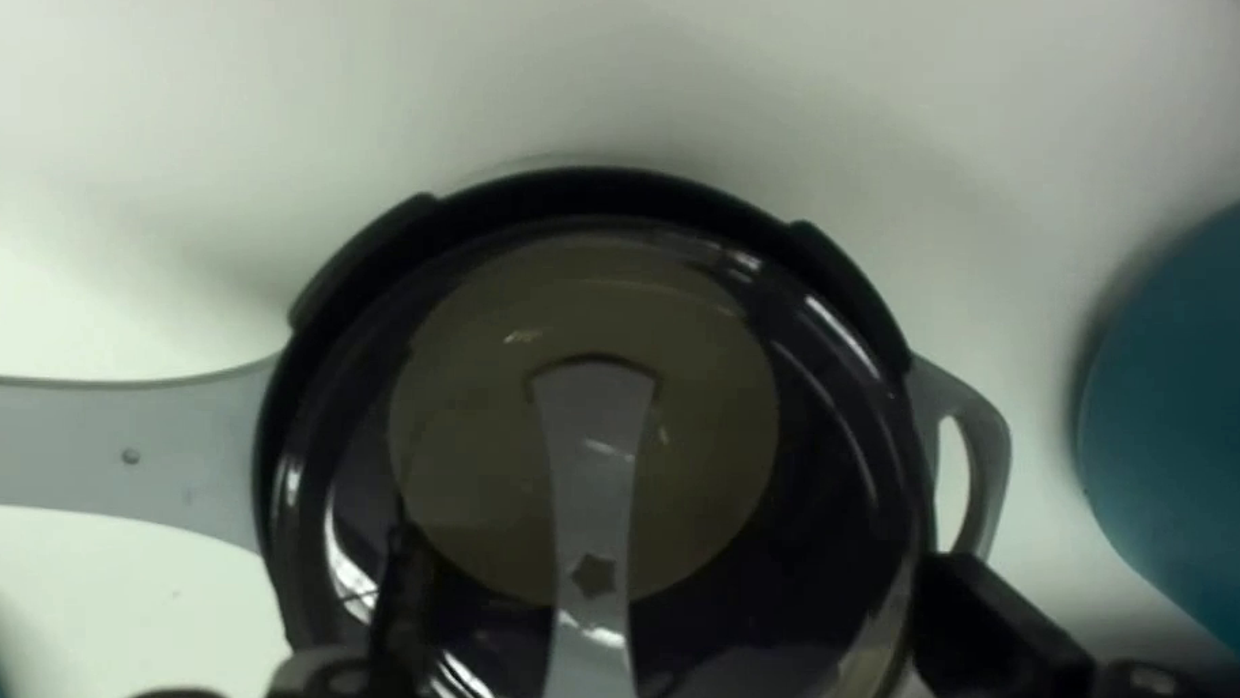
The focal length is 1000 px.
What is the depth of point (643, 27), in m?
0.217
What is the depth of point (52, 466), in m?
0.182
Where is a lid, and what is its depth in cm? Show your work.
Pixel: (601, 418)
Edge pixels: (342, 337), (900, 649)
Apparent size = √((900 - 342)² + (649 - 337)²) = 639 px
Real size ≈ 10.4 cm
Distance from the camera = focal length × real size / apparent size = 1000 × 10.4 / 639 = 16.3 cm
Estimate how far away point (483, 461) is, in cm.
16.0
